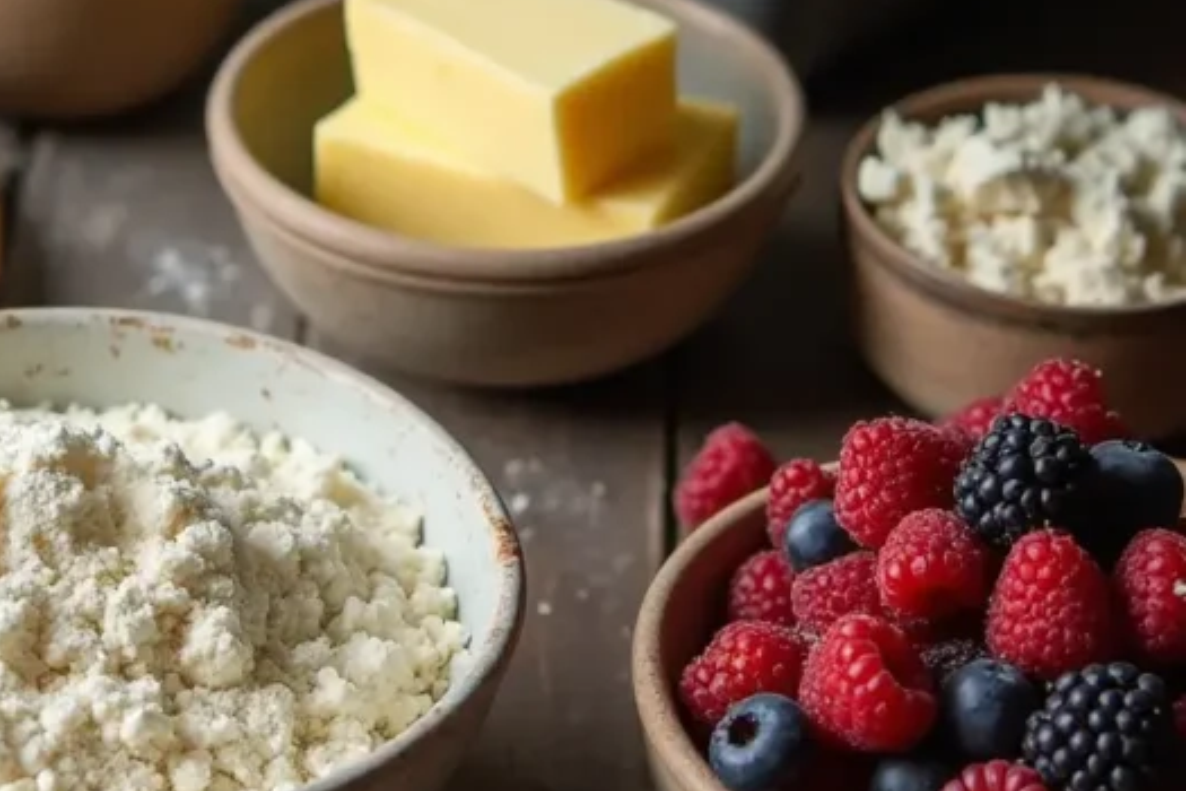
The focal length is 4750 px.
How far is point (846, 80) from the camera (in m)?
1.129
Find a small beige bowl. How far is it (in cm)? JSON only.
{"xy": [475, 281], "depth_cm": 97.1}
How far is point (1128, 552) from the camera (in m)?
0.838
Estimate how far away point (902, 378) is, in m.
0.993
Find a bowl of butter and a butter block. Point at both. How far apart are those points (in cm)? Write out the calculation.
Bowl of butter: at (507, 163), depth: about 99.4 cm
Butter block: at (504, 209), depth: about 99.7 cm
Offset in the image plane: about 1.0 cm
Depth offset = 99.7 - 99.4 = 0.3 cm
Total distance = sqrt(offset in the image plane^2 + depth offset^2) = sqrt(1.0^2 + 0.3^2) = 1.0 cm
